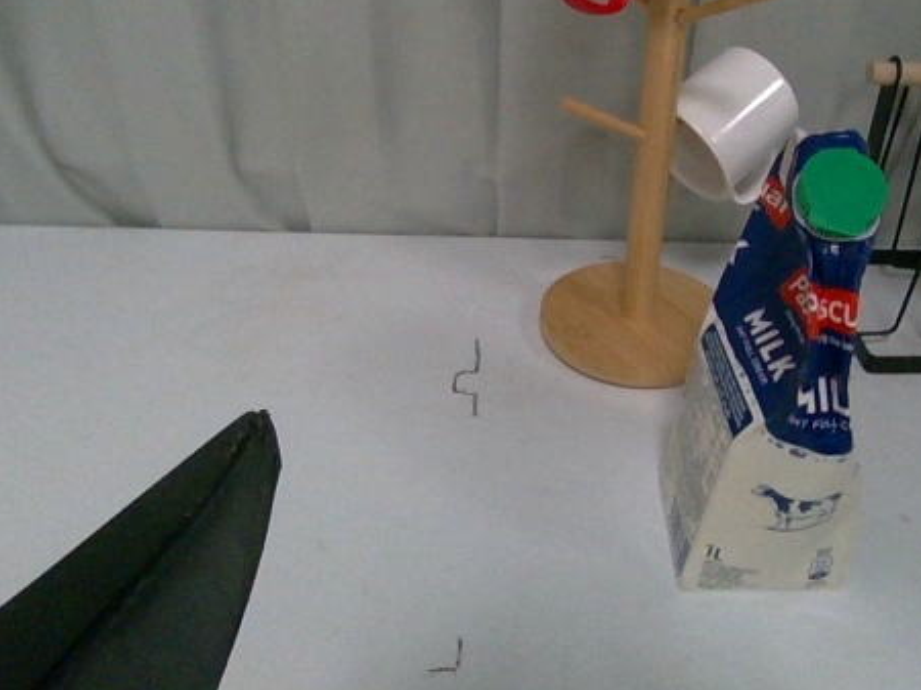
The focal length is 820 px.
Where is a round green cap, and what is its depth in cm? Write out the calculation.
Position in the image: (842, 189)
Opposite edges: (795, 192), (887, 192)
Apparent size = 887 - 795 = 92 px
True size ≈ 3.0 cm
Depth = focal length · true size / apparent size = 820 · 3.0 / 92 = 26.7 cm
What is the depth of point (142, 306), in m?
0.559
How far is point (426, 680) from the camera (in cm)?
33.8
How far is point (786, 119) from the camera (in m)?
0.482
